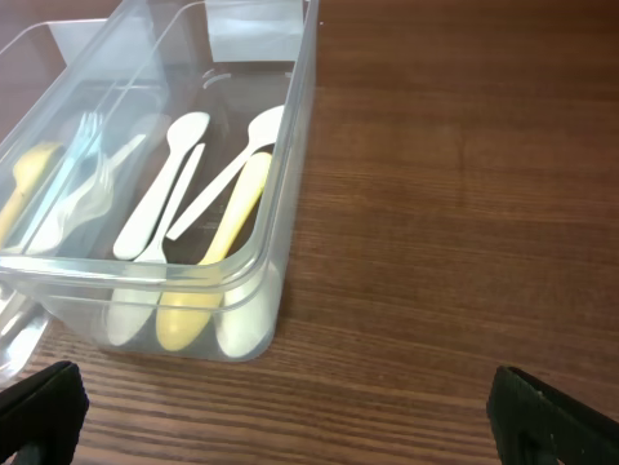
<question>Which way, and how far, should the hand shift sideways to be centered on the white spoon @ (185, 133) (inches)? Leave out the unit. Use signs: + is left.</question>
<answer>3.4</answer>
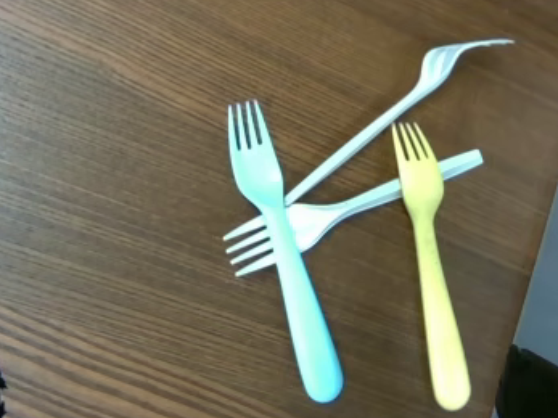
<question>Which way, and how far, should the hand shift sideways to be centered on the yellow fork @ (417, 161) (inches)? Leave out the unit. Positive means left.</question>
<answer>-3.6</answer>
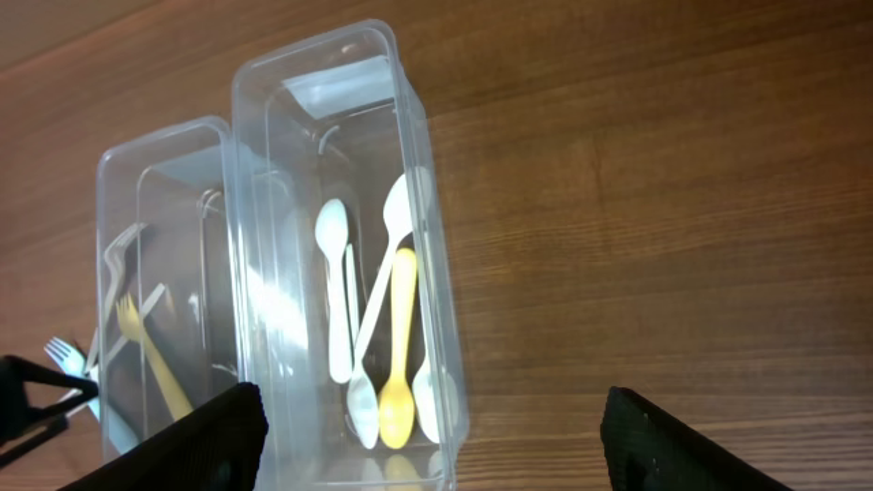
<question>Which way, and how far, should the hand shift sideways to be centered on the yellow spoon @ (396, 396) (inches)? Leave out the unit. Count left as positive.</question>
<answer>1.2</answer>
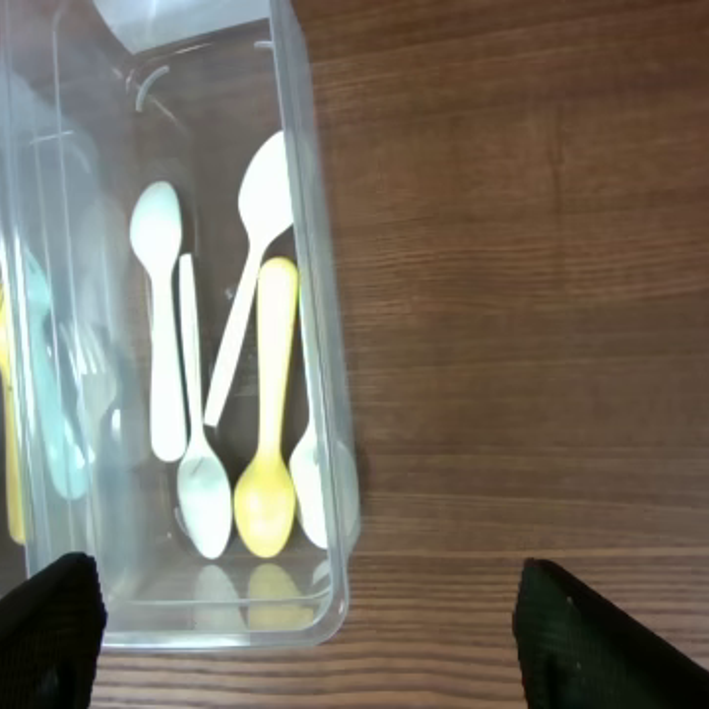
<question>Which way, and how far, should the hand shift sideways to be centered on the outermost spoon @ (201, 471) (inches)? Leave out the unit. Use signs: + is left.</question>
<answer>2.3</answer>
